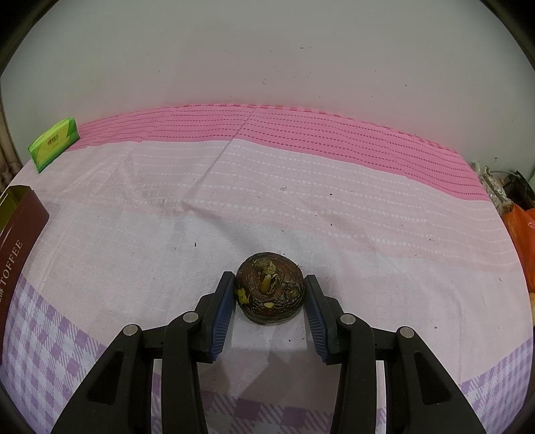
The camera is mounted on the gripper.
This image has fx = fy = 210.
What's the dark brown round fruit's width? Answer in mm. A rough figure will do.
39 millimetres.
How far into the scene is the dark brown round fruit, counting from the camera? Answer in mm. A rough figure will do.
103 millimetres.
